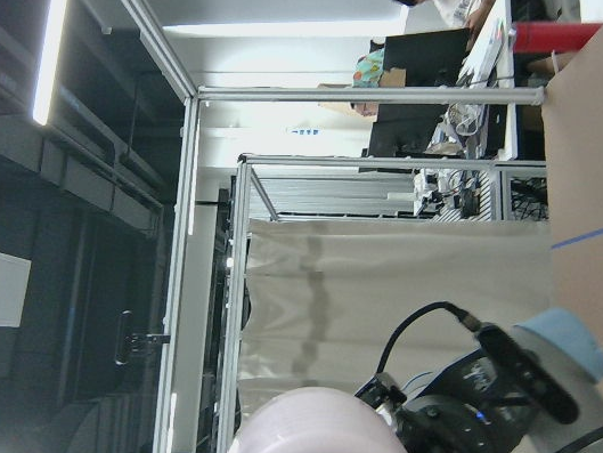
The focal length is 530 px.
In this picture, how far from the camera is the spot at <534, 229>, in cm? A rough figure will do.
~188 centimetres
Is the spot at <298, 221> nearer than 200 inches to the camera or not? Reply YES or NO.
YES
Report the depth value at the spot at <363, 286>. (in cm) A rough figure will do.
~189 centimetres
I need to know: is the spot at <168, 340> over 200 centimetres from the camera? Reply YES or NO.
NO
